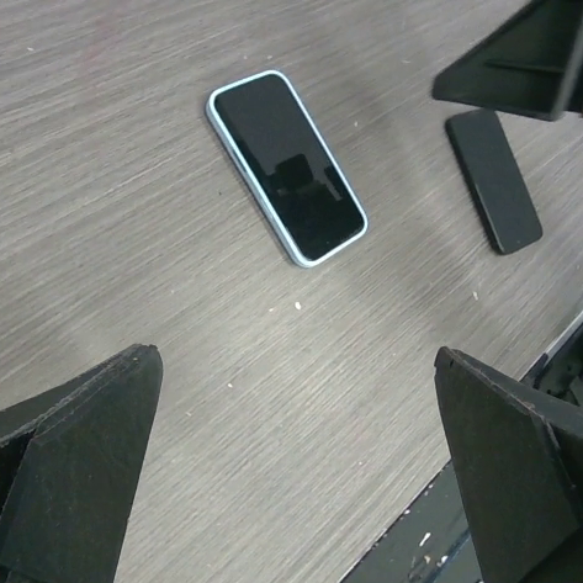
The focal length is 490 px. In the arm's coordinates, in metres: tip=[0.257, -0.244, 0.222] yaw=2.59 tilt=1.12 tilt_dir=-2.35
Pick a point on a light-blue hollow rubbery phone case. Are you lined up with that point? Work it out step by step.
Light-blue hollow rubbery phone case: pixel (242, 165)
Spot straight below the gripper: (175, 377)
Offset right in the image ≈ 0.037 m
Offset up in the image ≈ 0.157 m
Image right, in the arm's axes = (cos(yaw), sin(yaw)) = (cos(2.59), sin(2.59)) = (-0.852, 0.524)
Image up, in the arm's axes = (-sin(yaw), cos(yaw)) = (-0.524, -0.852)
Move = offset right * image right + offset up * image up = 0.037 * (-0.852, 0.524) + 0.157 * (-0.524, -0.852) = (-0.114, -0.114) m
Goal = tip + move = (0.257, -0.244) + (-0.114, -0.114) = (0.143, -0.358) m
Length of the move = sqrt((-0.114)^2 + (-0.114)^2) = 0.161 m
Lined up (within 0.02 m)? 0.161 >= 0.02, so no
